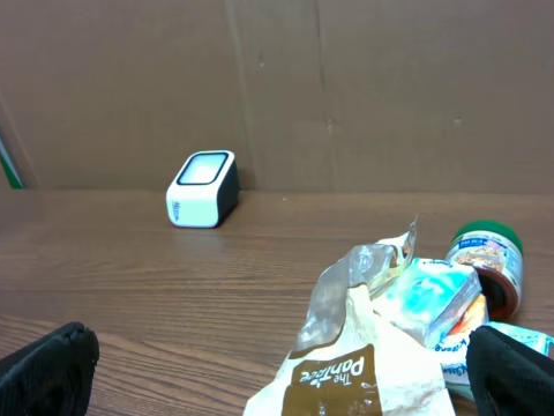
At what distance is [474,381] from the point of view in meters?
0.091

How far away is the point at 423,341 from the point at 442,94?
15.64 inches

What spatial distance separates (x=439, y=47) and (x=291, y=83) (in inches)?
8.69

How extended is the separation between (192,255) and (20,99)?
64.9cm

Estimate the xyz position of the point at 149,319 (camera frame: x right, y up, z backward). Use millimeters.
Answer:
(-137, -120, -408)

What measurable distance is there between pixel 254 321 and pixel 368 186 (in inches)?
13.24

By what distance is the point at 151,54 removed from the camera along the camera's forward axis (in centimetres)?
67.0

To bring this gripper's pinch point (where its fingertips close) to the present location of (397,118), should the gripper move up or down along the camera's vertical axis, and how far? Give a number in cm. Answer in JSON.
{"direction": "up", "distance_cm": 17.0}

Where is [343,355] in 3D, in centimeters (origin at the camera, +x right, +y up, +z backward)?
(4.6, -10.2, -25.9)

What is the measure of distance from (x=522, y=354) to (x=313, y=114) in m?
0.560

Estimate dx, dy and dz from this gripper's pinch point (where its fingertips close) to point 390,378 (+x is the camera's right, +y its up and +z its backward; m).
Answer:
(0.066, -0.069, -0.130)

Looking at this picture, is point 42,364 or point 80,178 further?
point 80,178

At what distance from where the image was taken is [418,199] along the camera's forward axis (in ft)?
1.878

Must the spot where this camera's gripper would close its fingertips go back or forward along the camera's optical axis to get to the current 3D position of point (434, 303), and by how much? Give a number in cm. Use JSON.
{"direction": "forward", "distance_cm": 16.2}

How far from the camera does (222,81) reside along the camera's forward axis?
63.9 centimetres

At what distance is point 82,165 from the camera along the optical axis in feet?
2.840

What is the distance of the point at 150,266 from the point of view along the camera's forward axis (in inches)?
20.08

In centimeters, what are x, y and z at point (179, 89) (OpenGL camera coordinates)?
(-17.5, 21.3, -67.8)

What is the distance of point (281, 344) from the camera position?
13.60 inches

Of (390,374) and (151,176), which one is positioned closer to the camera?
(390,374)

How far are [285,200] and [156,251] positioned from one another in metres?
0.225

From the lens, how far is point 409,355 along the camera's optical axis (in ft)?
0.767

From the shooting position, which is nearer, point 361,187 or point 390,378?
point 390,378

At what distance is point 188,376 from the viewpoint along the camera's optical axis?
329 millimetres

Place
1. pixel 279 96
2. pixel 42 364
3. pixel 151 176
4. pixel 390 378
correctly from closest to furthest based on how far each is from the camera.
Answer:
pixel 42 364
pixel 390 378
pixel 279 96
pixel 151 176

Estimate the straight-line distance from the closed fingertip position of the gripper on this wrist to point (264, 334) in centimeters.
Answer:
28.0

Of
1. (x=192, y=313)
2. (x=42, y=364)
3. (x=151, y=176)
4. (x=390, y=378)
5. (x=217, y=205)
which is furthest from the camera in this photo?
(x=151, y=176)
